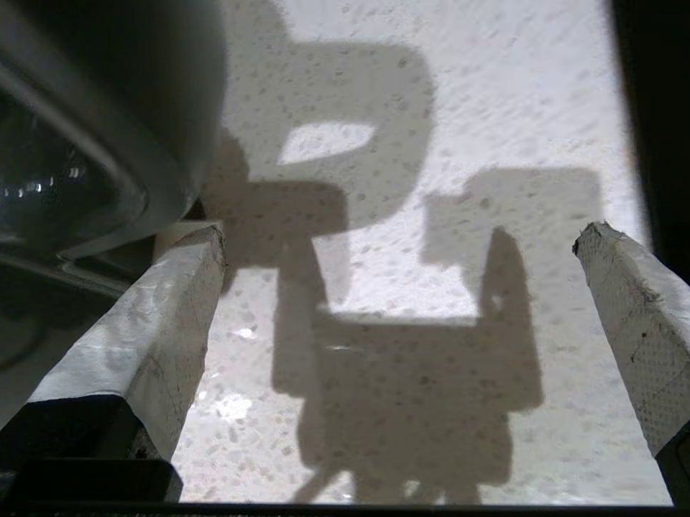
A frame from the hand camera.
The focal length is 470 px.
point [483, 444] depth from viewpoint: 14 cm.
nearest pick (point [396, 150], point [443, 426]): Point [443, 426].
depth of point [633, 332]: 9 cm.
